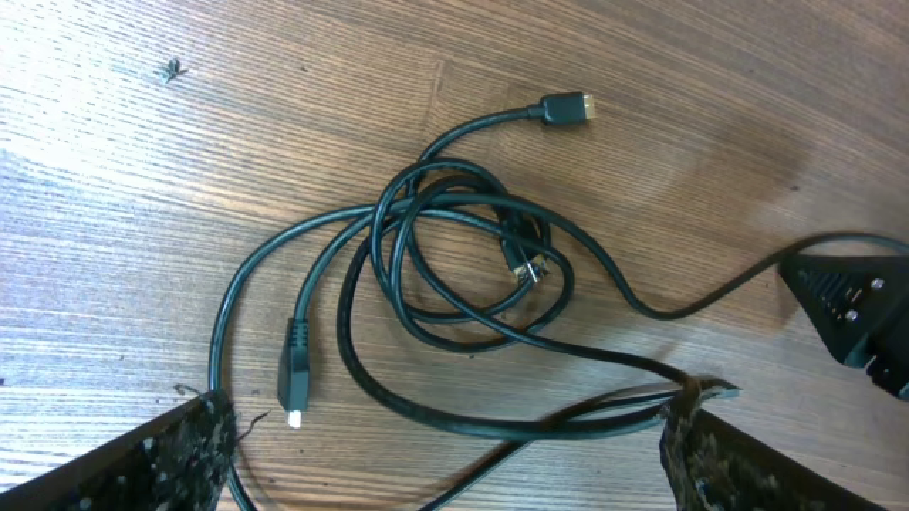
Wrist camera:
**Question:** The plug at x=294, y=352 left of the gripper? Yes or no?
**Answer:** yes

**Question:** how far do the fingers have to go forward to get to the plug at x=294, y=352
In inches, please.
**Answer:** 4.1 in

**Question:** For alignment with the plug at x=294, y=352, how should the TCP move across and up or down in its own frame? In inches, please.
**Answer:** left: 3.0 in, down: 2.6 in

